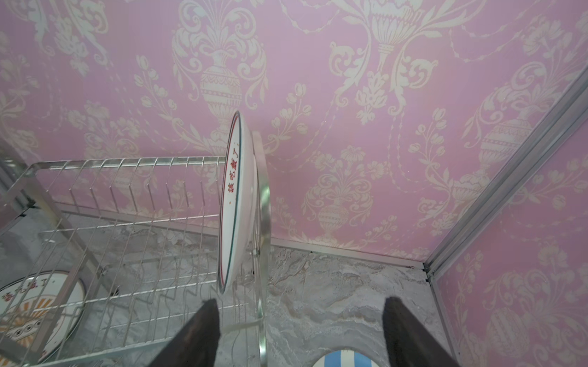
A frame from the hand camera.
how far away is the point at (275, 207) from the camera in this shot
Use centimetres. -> 64.0 cm
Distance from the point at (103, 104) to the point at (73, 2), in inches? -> 6.7 in
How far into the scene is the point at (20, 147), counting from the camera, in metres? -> 0.610 m
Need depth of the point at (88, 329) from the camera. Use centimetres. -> 49.9 cm
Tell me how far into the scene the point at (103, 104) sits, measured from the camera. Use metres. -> 0.504 m
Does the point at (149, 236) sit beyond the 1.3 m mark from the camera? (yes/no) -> no
